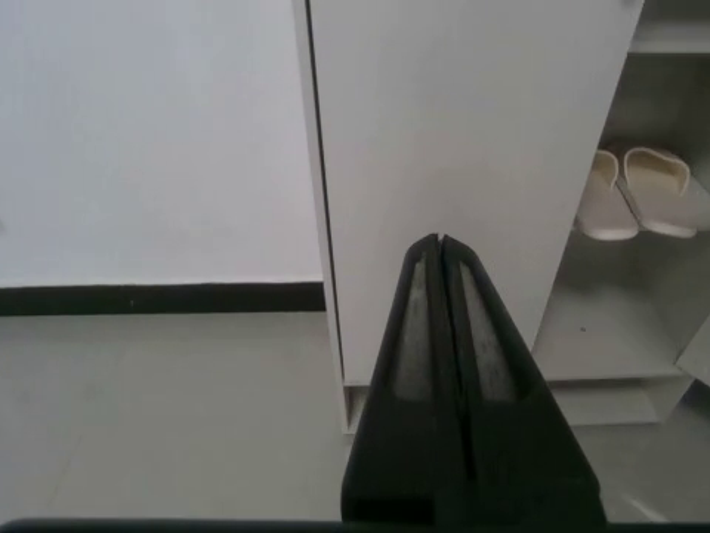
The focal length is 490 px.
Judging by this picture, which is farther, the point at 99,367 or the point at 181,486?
the point at 99,367

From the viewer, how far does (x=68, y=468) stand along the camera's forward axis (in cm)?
73.2

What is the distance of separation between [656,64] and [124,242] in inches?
33.32

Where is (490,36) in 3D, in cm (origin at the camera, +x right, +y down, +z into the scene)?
(9.9, -16.8, 34.4)

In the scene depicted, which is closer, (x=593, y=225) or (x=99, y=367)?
(x=593, y=225)

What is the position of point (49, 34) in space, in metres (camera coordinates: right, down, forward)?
(-0.372, -0.284, 0.626)

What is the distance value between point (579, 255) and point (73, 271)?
877mm

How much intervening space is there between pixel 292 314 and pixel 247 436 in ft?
0.782

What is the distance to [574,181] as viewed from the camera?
0.425 meters

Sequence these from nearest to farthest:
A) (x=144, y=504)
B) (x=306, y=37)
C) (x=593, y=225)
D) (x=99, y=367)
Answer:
(x=306, y=37)
(x=593, y=225)
(x=144, y=504)
(x=99, y=367)

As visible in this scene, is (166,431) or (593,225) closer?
(593,225)

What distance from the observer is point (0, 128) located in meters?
0.709

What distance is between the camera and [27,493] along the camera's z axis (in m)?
0.710

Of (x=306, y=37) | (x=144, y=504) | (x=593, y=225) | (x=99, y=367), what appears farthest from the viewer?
(x=99, y=367)

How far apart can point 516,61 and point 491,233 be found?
16.3 centimetres

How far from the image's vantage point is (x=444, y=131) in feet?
1.284

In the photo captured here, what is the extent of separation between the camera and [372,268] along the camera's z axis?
488 millimetres

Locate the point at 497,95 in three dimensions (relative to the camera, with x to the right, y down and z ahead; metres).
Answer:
(0.113, -0.135, 0.373)

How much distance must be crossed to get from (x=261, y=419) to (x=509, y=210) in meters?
0.523

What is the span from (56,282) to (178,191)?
0.316 meters

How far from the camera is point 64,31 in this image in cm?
62.4

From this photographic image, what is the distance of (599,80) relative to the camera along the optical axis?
0.365 meters

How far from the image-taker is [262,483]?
0.695 meters
